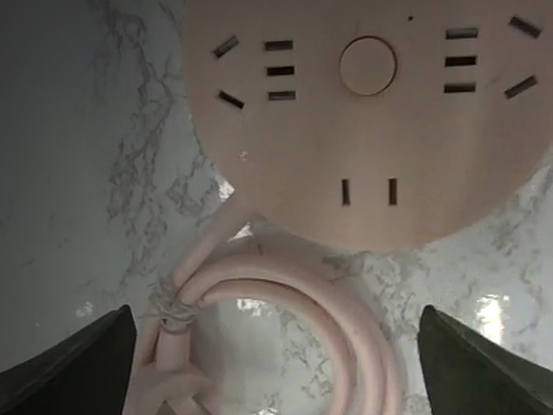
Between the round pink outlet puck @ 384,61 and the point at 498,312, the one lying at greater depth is the point at 498,312.
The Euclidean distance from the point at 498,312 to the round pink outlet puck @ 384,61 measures 0.096 m.
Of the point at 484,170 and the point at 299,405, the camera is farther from the point at 299,405.
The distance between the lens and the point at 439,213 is 0.148 m.
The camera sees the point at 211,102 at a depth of 0.154 m.
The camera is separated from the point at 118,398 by 0.118 m.
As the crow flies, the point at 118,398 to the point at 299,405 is 0.109 m.
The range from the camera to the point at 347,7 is 0.139 m.
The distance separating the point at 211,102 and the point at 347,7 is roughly 0.043 m.
